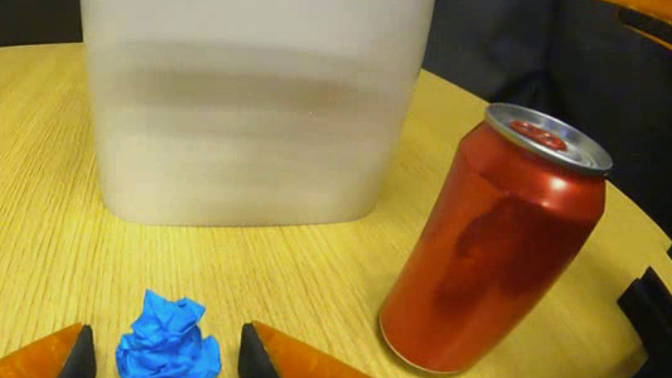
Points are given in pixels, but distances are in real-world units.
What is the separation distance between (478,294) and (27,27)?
0.72 m

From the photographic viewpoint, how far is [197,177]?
20.2 centimetres

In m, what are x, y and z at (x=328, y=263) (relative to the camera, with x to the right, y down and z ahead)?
(-0.002, 0.047, 0.223)

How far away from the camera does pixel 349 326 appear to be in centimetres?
18.7

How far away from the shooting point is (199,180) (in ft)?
0.67

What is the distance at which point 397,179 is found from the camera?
321 mm

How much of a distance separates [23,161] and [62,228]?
3.63 inches

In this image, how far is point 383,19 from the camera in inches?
7.16

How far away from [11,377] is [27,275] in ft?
0.30

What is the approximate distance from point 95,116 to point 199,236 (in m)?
0.10

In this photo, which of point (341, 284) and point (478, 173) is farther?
point (341, 284)

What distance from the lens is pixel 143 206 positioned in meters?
0.20

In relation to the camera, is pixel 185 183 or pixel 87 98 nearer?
pixel 185 183

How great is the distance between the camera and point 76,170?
0.23 meters

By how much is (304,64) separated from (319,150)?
0.06 meters

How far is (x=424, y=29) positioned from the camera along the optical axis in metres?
0.20

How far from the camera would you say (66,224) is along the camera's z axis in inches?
7.27

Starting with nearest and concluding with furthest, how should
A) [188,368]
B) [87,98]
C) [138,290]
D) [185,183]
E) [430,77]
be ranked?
[188,368] → [138,290] → [185,183] → [87,98] → [430,77]

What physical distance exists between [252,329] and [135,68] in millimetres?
136

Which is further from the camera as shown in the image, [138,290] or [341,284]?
[341,284]

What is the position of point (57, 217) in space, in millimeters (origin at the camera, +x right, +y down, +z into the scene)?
(-154, 21, 187)

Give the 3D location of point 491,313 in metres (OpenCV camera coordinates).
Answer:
(0.066, 0.053, 0.145)

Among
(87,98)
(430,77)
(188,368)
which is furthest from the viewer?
(430,77)
